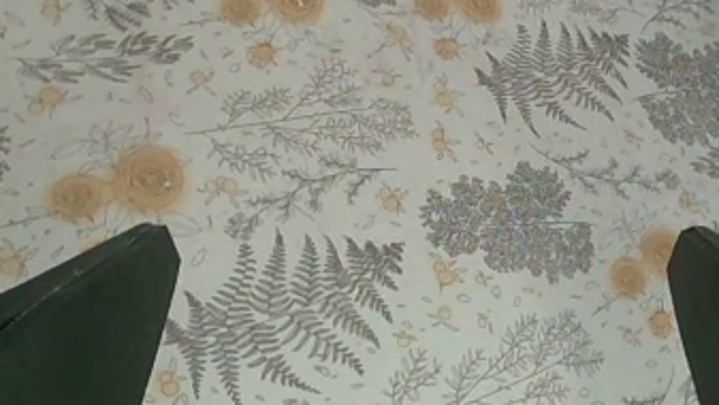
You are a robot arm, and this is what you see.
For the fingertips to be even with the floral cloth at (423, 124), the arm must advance 30.1 cm.
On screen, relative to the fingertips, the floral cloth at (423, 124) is higher.
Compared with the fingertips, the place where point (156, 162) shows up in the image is higher.
